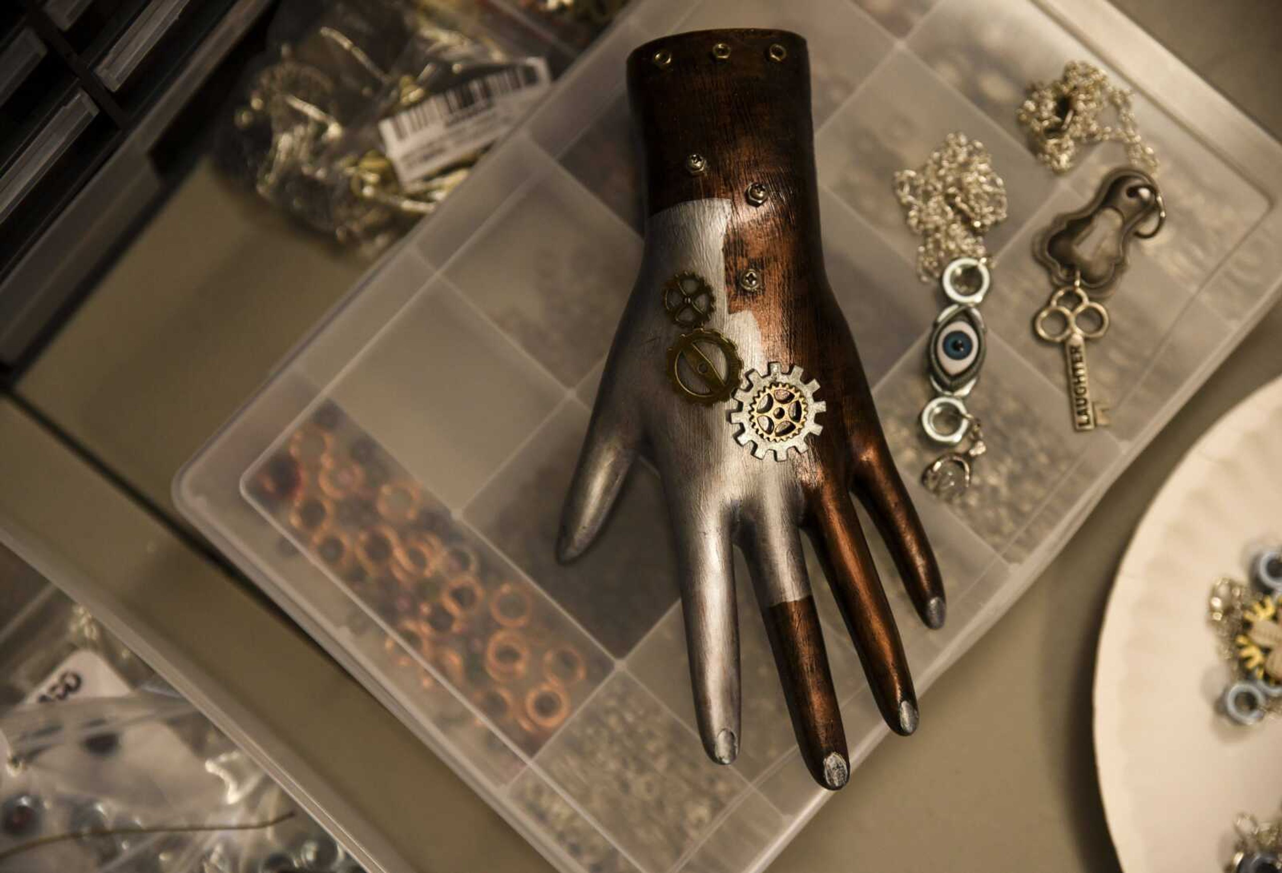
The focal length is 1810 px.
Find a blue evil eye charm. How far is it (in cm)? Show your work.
Position in the image: (956, 349)
Opposite edges: (950, 392), (963, 307)
Size in pixels = √((963 − 950)² + (392 − 307)²) = 86 px
Real size ≈ 2.8 cm
Depth = focal length × real size ÷ size in pixels = 1810 × 2.8 ÷ 86 = 58.9 cm
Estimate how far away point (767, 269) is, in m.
0.532
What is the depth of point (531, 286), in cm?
59.4
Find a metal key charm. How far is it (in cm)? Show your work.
Position in the image: (1074, 347)
Opposite edges: (1065, 287), (1089, 429)
Size in pixels = √((1089 − 1065)² + (429 − 287)²) = 144 px
Real size ≈ 4.7 cm
Depth = focal length × real size ÷ size in pixels = 1810 × 4.7 ÷ 144 = 59.1 cm
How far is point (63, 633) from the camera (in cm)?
60.2
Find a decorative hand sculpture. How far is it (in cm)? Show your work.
Position in the image: (753, 394)
Opposite edges: (696, 35), (819, 784)
Size in pixels = √((819 − 696)² + (784 − 35)²) = 759 px
Real size ≈ 22.2 cm
Depth = focal length × real size ÷ size in pixels = 1810 × 22.2 ÷ 759 = 52.9 cm
